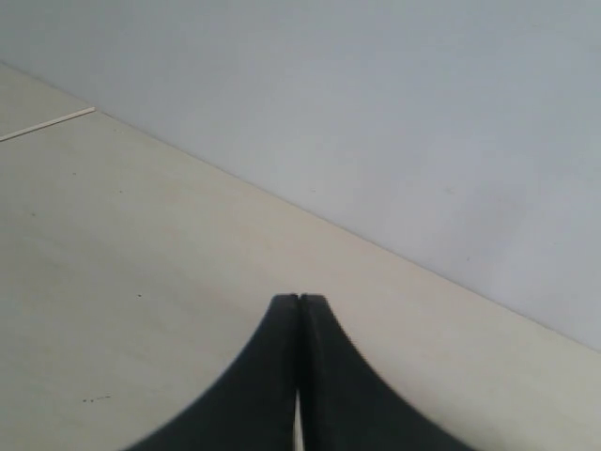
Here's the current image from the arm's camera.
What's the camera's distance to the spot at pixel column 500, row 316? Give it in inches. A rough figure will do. 27 in
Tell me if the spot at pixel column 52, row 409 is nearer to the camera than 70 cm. yes
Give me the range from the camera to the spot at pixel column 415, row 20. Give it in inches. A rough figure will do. 23 in
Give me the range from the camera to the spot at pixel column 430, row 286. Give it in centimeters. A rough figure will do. 68 cm
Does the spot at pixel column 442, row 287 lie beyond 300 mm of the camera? yes
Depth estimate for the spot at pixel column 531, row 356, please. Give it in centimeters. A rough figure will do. 62 cm
